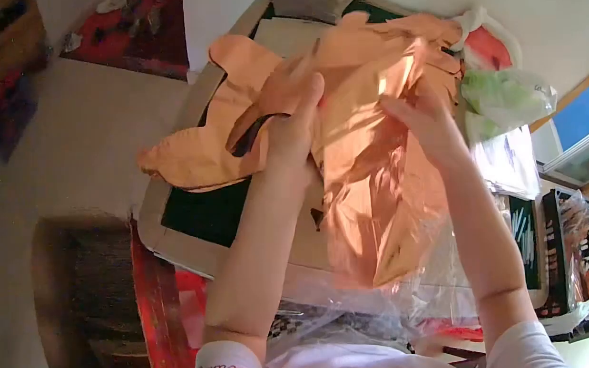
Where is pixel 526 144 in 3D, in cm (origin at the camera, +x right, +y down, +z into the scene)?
(69.6, -11.1, 67.7)

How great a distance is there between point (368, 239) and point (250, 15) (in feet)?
2.142

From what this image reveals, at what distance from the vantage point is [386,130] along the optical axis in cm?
33.0

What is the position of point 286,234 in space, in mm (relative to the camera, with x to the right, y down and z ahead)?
(-10, 54, 309)

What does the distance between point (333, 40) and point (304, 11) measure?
1.548 ft

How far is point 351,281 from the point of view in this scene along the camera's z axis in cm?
38.7

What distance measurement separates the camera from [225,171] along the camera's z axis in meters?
0.510

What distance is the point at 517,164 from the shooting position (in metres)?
0.609

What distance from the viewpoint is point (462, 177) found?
294 millimetres

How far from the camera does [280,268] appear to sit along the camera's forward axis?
321 millimetres

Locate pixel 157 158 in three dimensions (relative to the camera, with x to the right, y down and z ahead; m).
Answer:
(-0.255, -0.042, 0.496)

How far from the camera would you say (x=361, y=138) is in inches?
12.29

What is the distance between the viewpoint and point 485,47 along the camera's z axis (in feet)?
2.473

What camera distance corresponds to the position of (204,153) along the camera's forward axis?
0.517 m
